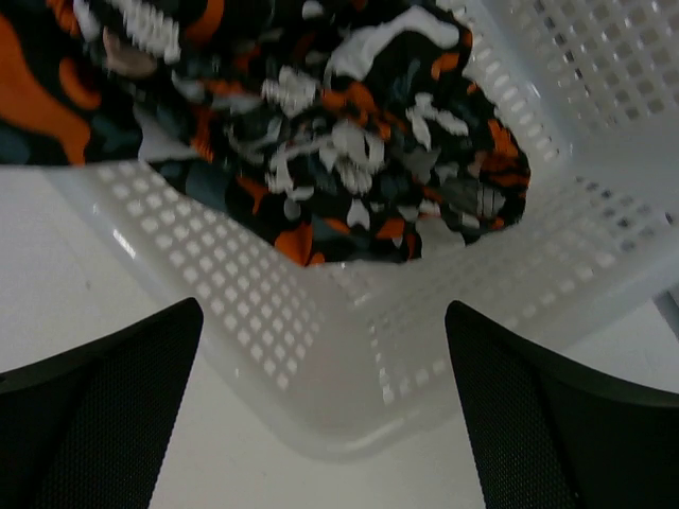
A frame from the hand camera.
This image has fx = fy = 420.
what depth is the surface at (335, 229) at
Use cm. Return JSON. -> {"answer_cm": 23.3}
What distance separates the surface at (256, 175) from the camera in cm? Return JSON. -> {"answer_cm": 18.9}
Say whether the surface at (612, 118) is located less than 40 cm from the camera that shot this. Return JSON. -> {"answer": true}
